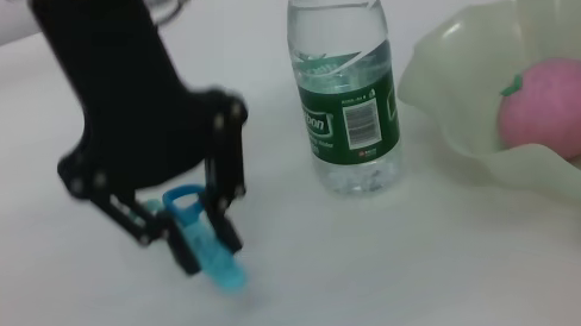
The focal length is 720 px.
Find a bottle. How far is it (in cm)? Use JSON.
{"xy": [341, 54], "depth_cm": 41.0}
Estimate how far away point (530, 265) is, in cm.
39.6
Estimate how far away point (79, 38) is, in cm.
30.0
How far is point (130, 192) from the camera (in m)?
0.342
